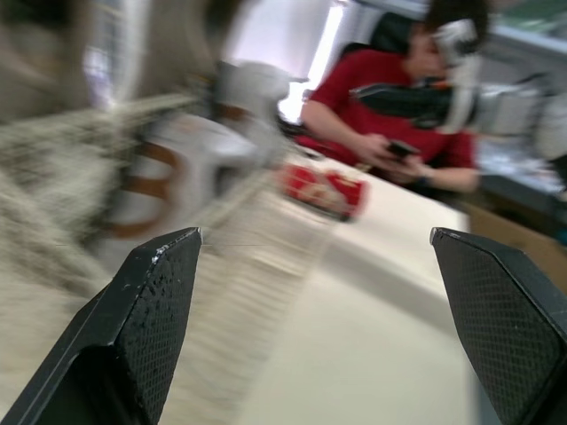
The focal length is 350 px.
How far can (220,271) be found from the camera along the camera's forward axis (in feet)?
1.191

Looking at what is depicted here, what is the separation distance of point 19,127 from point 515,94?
16.64 inches

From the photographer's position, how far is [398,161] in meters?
0.815

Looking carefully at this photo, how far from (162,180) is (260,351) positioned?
0.174m

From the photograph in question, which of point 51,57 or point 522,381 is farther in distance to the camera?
point 51,57

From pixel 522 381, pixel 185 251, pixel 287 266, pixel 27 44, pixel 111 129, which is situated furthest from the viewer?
pixel 287 266

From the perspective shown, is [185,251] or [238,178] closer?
[185,251]

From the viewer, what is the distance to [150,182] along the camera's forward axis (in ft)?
0.654

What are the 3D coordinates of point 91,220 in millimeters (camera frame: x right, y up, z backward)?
(-108, -4, -196)

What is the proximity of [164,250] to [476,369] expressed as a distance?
0.074 meters

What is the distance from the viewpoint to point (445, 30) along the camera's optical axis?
0.371 meters

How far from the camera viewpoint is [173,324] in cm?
7.8

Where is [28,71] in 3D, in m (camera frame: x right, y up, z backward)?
(-0.116, 0.064, -0.157)

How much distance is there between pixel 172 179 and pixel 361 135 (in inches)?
29.37

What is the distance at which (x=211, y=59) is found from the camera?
0.252 m

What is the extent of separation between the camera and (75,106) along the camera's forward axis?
0.188 m

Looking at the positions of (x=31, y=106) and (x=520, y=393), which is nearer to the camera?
(x=520, y=393)

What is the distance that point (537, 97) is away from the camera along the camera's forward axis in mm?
350

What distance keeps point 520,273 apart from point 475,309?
0.049 ft

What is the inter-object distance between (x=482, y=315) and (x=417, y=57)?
922mm

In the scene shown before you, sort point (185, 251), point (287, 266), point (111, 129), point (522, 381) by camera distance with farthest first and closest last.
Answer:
point (287, 266), point (111, 129), point (185, 251), point (522, 381)

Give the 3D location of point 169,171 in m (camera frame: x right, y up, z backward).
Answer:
(-0.066, 0.024, -0.201)

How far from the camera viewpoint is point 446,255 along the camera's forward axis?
9.4cm
